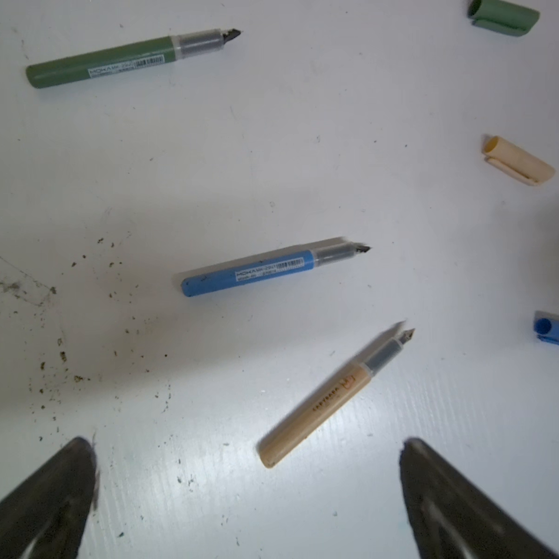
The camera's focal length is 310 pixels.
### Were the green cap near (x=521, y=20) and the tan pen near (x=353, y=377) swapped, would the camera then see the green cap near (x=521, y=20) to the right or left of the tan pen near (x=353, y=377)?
left

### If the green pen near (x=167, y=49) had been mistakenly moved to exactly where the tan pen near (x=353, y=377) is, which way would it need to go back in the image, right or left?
left

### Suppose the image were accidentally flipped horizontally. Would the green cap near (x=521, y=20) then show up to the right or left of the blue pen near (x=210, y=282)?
left

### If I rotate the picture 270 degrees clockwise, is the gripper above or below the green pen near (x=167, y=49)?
above

